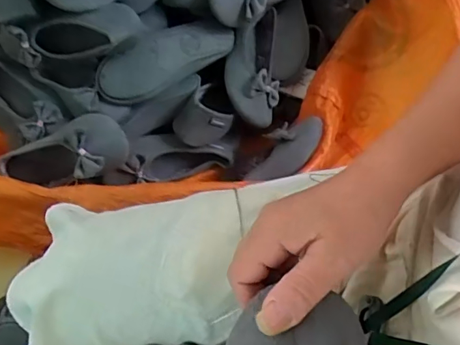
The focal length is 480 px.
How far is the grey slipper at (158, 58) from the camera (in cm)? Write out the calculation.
Opposite edges: (102, 96), (225, 27)
Actual span across the view: about 24.0 cm
Span in the image = sqrt((225 - 102)^2 + (96 - 27)^2) = 141 px
Distance = focal length * actual span / span in the image = 480 * 24.0 / 141 = 81.7 cm
